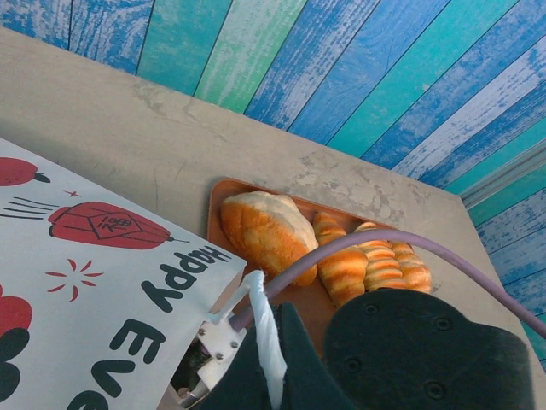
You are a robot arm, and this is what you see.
- How far would I have to move to get from the surface at (120, 166) to the surface at (251, 112) in a straight line? In centimetres, please. Just the number.
= 28.0
- Please determine how far apart the surface at (382, 169) and the surface at (137, 105) are. In centimetres, please. Just the number.
= 50.6
- Tell me the distance between the surface at (457, 165) and the surface at (171, 356). In centimetres, please. Just the number.
= 82.9
